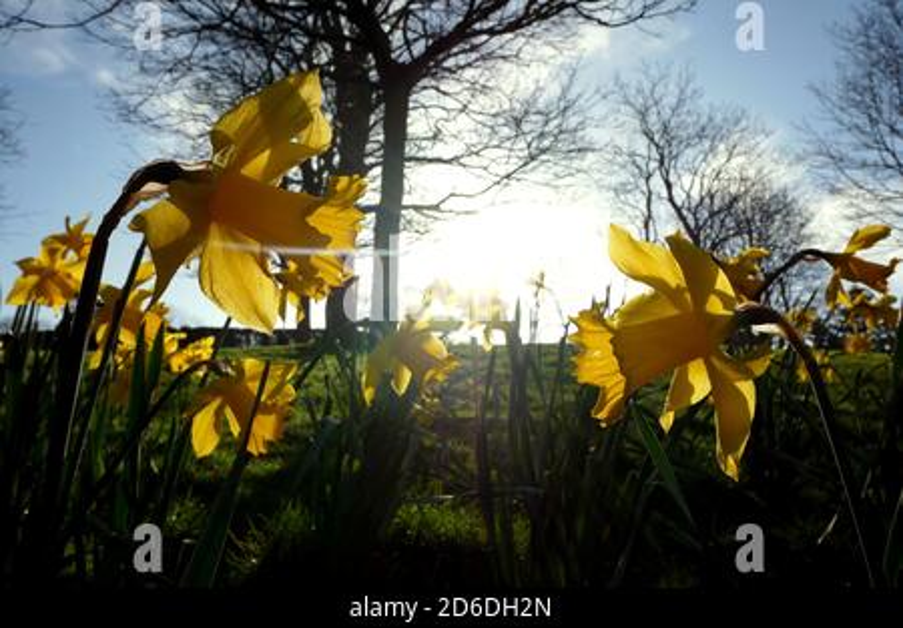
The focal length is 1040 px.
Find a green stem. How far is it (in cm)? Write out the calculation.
Pixel: (83, 338)
Edge pixels: (39, 530), (147, 165)
Size in the image = sqrt((147 - 39)^2 + (530 - 165)^2) = 381 px
Real size ≈ 14.4 cm
Depth = focal length * real size / size in the image = 1040 * 14.4 / 381 = 39.3 cm
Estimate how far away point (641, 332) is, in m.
0.462
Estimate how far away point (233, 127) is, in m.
0.405
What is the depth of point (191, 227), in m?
0.400
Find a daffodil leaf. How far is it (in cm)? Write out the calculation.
Pixel: (663, 464)
Edge pixels: (637, 414), (693, 526)
Size in the image = sqrt((693 - 637)^2 + (526 - 414)^2) = 125 px
Real size ≈ 5.7 cm
Depth = focal length * real size / size in the image = 1040 * 5.7 / 125 = 47.4 cm
